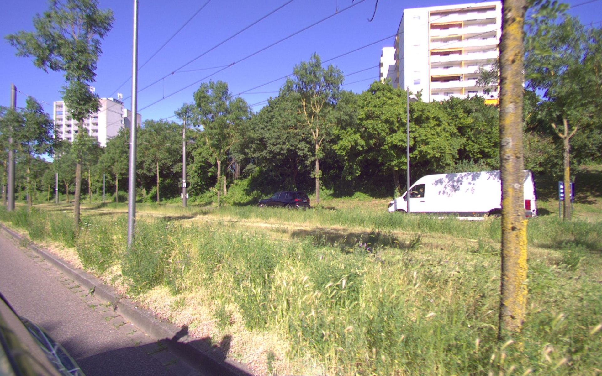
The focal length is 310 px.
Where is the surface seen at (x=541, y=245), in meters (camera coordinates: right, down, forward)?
(5.70, 1.33, 7.26)

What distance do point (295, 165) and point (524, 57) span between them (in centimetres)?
3417

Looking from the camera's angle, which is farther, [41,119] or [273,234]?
[41,119]

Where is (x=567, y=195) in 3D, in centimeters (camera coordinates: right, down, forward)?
(937, 29, 1080)

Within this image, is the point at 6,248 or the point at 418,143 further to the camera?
the point at 418,143

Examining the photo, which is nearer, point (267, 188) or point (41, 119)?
point (41, 119)

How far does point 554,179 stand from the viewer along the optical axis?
1271 centimetres

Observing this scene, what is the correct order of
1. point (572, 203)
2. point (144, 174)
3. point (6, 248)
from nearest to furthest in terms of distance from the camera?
1. point (6, 248)
2. point (572, 203)
3. point (144, 174)

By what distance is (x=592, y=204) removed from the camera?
20242mm

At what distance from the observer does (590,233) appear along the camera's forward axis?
755cm

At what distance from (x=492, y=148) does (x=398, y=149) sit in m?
7.77

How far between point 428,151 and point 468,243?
1752 centimetres

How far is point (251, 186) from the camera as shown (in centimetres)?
4144

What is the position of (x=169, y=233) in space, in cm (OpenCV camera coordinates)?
(-328, 116, 808)

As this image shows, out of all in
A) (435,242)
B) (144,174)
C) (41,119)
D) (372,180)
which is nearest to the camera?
(435,242)

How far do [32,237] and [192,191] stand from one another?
1668 inches

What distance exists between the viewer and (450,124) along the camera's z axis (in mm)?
30785

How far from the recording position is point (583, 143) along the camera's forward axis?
1936 centimetres

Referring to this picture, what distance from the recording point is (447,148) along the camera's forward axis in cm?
2372

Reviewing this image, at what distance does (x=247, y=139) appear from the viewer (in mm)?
25587

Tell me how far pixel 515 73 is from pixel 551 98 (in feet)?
40.4

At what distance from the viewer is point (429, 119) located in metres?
31.6

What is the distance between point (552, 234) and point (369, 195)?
22.8m
